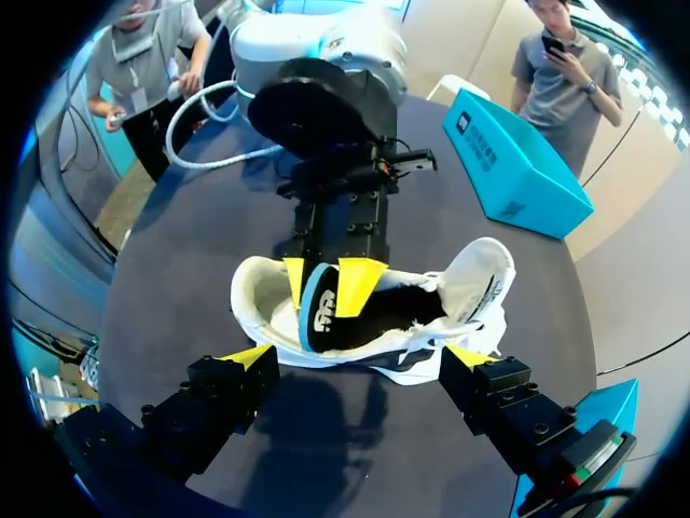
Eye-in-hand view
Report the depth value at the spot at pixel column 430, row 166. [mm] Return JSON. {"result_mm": 125}
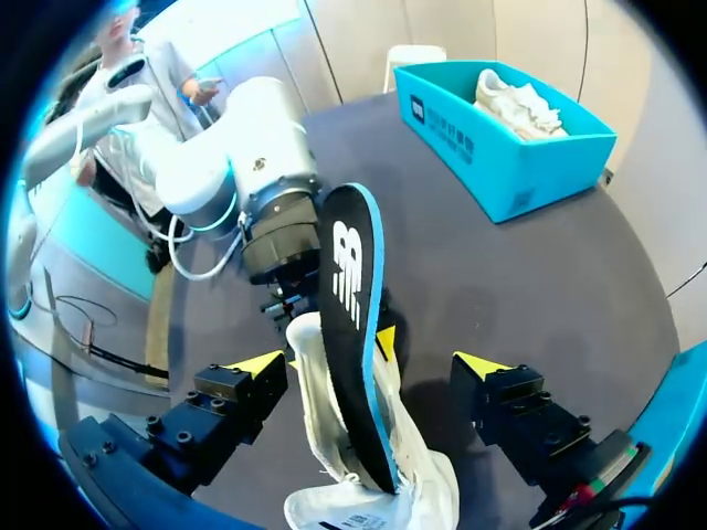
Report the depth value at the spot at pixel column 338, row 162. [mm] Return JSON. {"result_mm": 435}
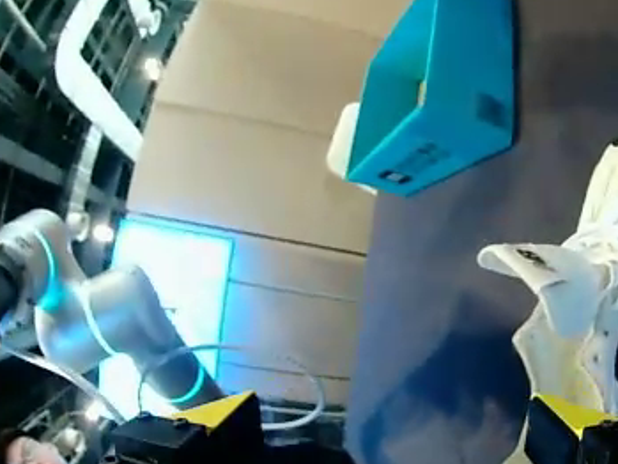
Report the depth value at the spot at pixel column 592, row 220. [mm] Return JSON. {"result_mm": 215}
